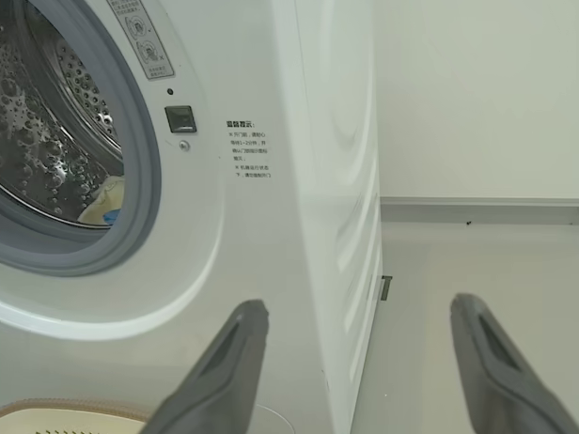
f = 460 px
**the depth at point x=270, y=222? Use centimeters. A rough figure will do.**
41 cm

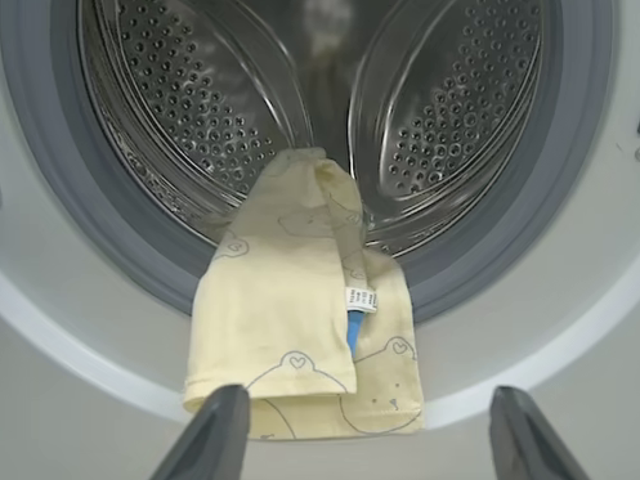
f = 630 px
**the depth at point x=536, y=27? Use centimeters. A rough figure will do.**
37 cm

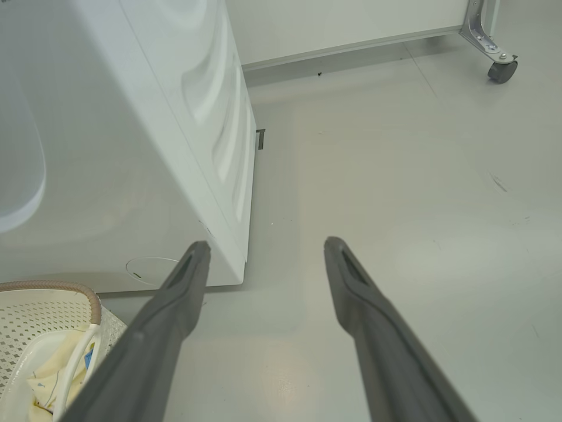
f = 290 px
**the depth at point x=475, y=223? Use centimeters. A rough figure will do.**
49 cm

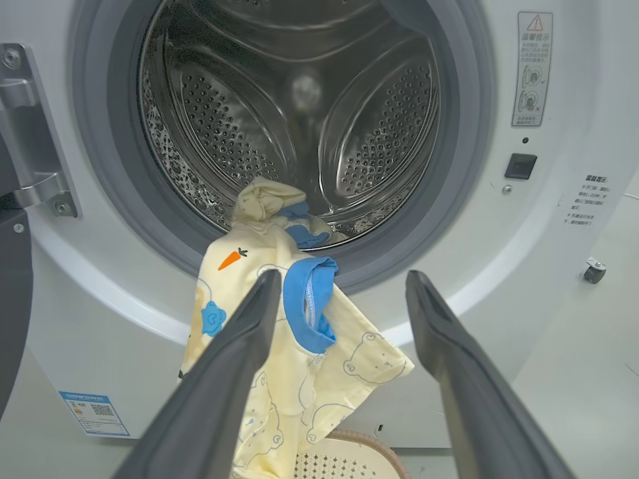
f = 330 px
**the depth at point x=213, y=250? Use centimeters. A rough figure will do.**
34 cm

